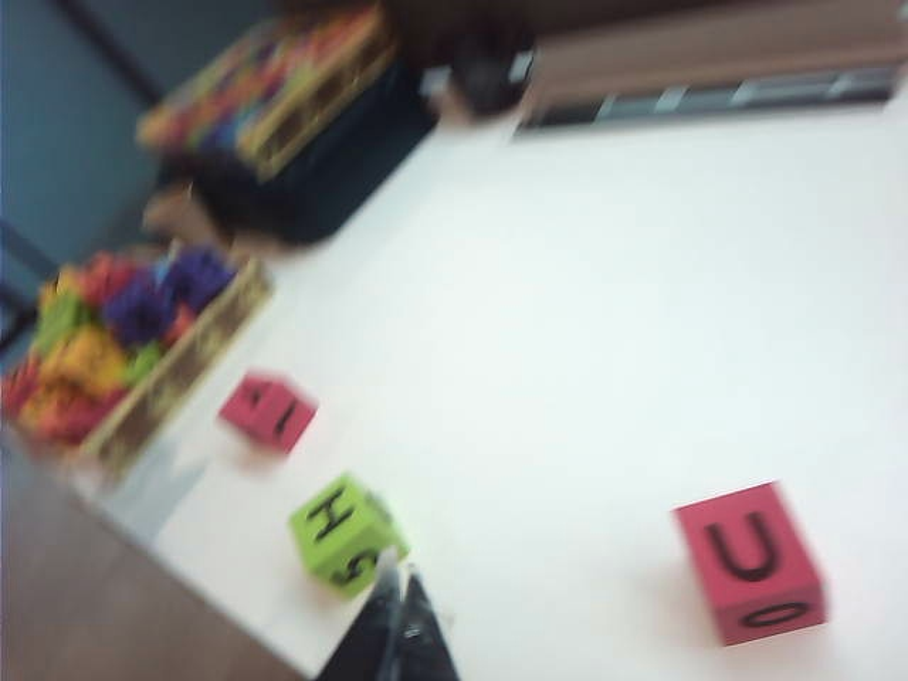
[INFO] finger-to-green block at [342, 531] gap: 13 inches
